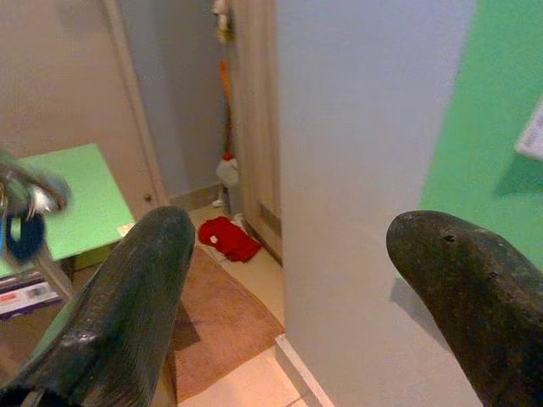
Give me the range from the camera to point (365, 91).
36.5 cm
Give me the range from the camera to point (364, 192).
42.2 cm
Give me the range from the camera to point (319, 108).
44.7 cm
